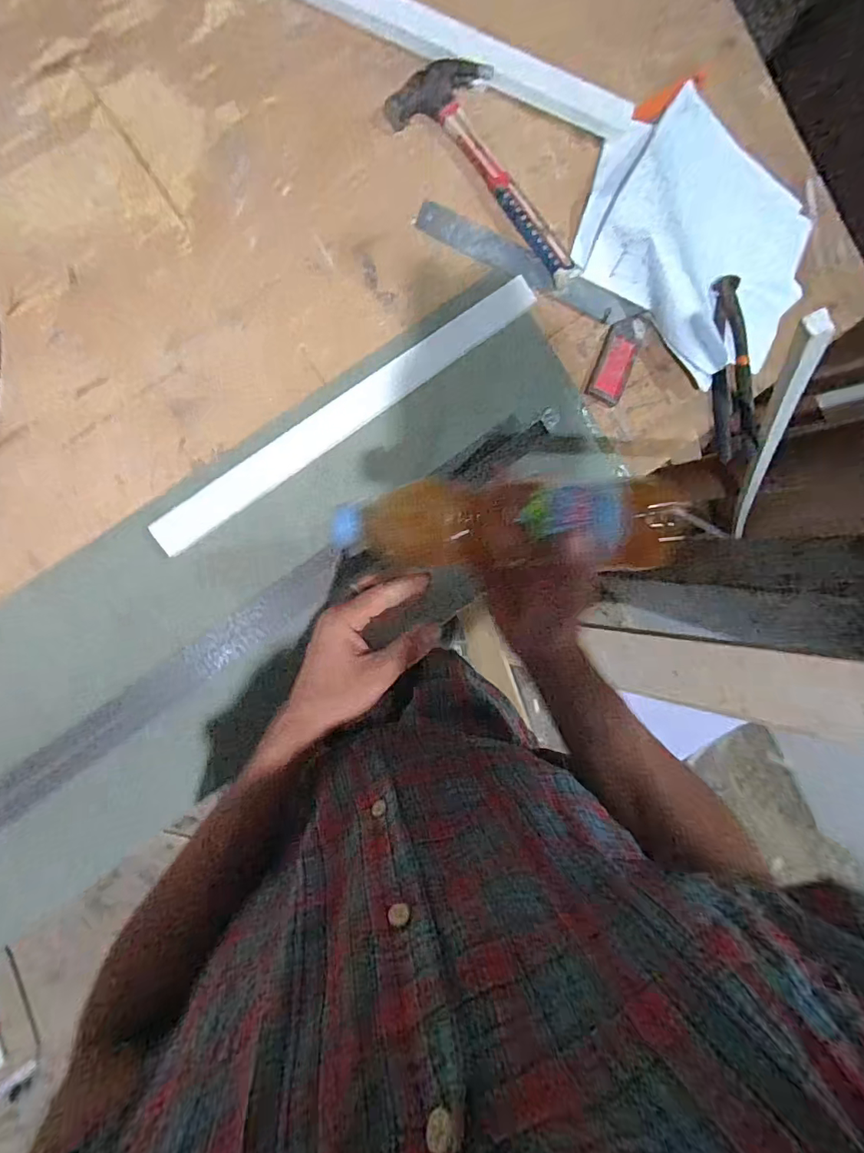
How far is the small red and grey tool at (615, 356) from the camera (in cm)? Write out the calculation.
Opposite edges: (634, 316), (599, 403)
Actual span parallel to the image plane ~ 11.4 cm
Apparent span = sqrt((634 - 599)**2 + (403 - 316)**2) = 94 px
Focal length ~ 490 px
Distance = focal length * actual span / apparent span = 490 * 11.4 / 94 = 59.4 cm
